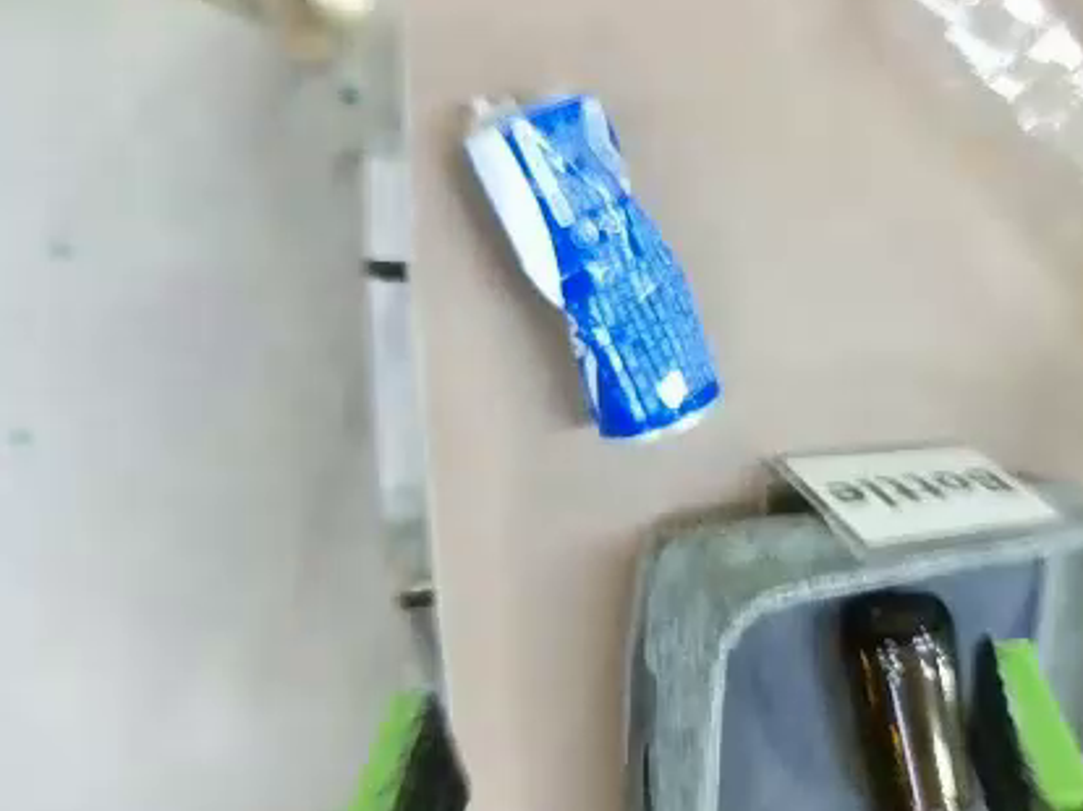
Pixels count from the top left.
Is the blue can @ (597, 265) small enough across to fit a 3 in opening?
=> Yes.
